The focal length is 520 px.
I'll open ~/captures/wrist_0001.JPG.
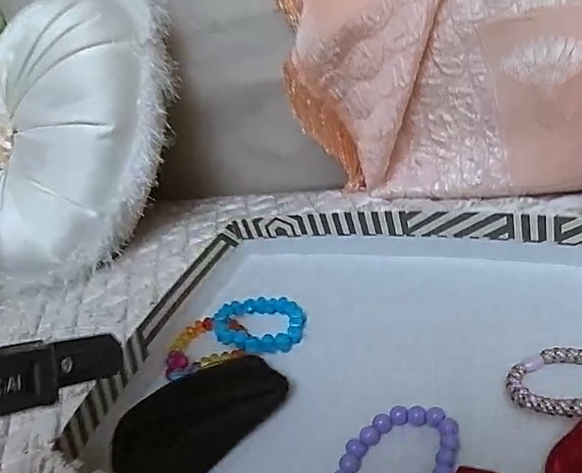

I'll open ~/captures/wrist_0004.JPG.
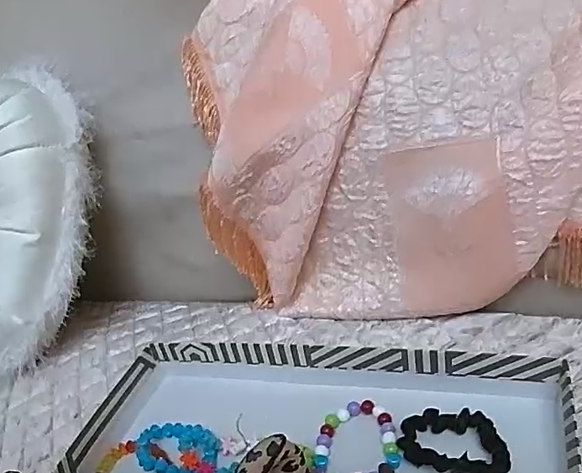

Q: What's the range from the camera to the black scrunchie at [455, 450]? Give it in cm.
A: Approximately 28.7 cm.
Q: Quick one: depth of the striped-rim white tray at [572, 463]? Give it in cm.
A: Around 22.7 cm.
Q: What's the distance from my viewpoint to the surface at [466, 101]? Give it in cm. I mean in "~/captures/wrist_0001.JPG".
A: I'd say 39.3 cm.
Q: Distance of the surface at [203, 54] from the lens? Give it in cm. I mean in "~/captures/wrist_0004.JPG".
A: The surface at [203, 54] sits about 49.5 cm away.
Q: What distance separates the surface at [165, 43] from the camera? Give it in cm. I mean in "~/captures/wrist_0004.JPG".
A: Approximately 52.2 cm.
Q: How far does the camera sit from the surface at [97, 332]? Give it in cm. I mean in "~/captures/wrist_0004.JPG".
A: Around 56.5 cm.
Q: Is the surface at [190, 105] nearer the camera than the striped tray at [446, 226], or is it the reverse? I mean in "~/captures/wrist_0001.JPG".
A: Should be the striped tray at [446, 226].
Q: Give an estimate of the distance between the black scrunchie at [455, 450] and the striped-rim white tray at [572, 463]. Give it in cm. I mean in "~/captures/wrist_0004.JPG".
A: ~8.0 cm
